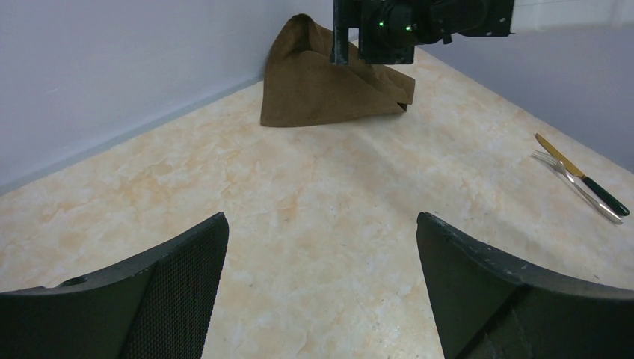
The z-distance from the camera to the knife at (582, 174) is 57.5 centimeters.
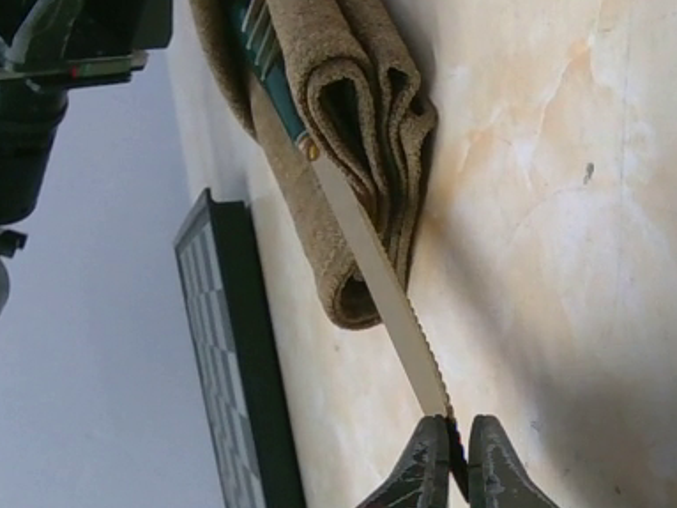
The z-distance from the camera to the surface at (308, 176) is 21.7 centimeters.
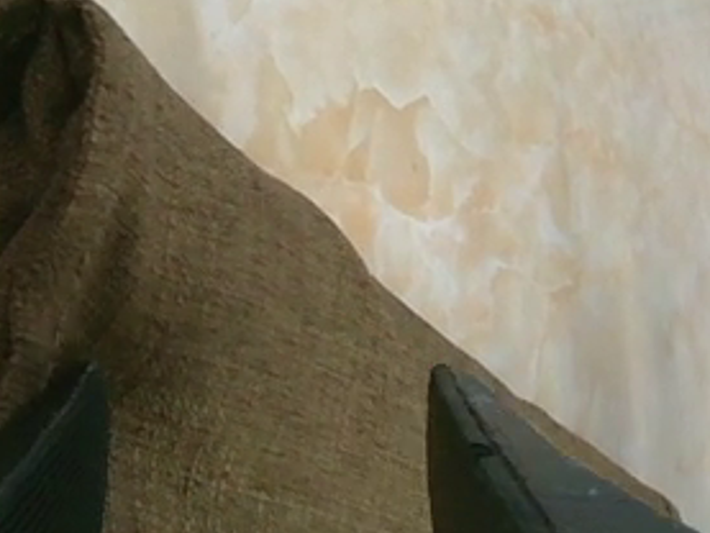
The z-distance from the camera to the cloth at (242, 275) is 17.0 centimeters.
